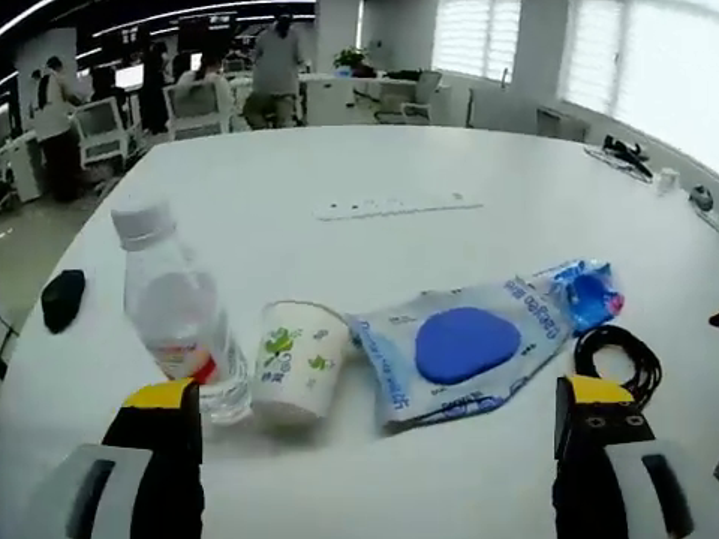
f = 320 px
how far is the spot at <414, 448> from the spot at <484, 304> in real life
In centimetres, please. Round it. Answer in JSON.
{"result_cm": 17}
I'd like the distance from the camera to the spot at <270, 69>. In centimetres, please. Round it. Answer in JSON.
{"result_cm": 216}
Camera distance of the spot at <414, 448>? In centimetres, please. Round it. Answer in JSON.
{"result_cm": 21}
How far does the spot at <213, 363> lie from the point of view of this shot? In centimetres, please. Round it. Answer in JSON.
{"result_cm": 16}
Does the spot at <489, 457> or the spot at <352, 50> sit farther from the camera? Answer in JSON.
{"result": "spot at <352, 50>"}
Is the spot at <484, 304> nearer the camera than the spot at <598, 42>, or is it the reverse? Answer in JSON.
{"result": "spot at <484, 304>"}
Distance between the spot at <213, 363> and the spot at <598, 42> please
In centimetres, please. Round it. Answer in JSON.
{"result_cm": 301}
